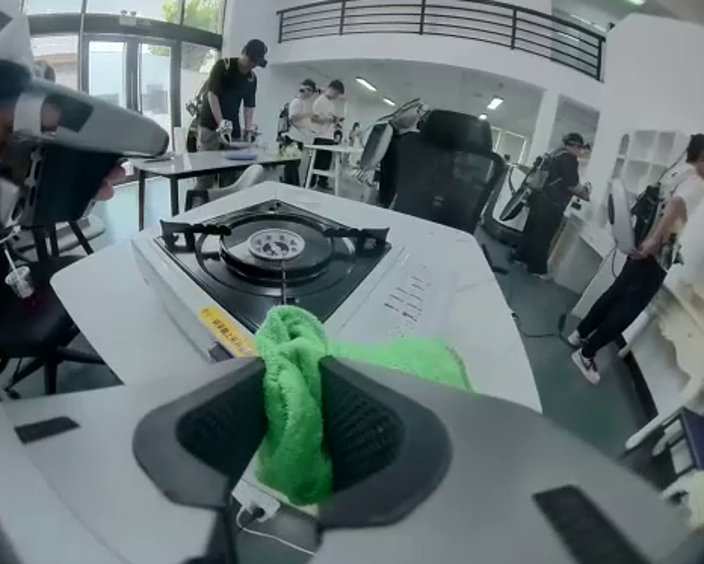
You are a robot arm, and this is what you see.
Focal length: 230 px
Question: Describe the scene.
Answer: A gripper holds a green cloth beside a portable gas stove on a white table. Behind it is a bright, open room with a black office chair and several people standing at tables and along the right-hand side. There are glass doors at the left and a railed balcony above.

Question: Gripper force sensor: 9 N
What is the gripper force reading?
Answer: The gripper force sensor reads 9 N.

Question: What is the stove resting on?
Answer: The stove is on a white table.

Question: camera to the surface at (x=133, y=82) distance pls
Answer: About 161 cm from the camera.

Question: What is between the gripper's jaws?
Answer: A green cloth

